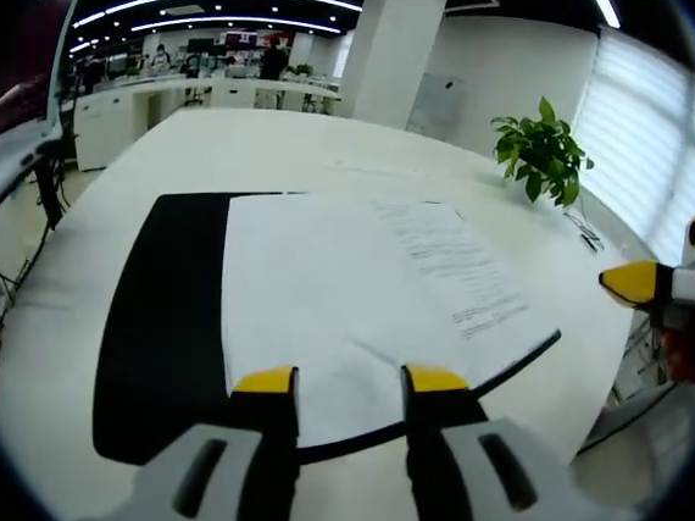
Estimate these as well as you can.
point x=460, y=388 further than 10 cm from cam Answer: No.
Is the gap between the camera and point x=371, y=337 smaller than 9 cm? Answer: No.
Point x=321, y=378 is how far from the camera? Measure in centimetres. Round it. Number only. Answer: 16
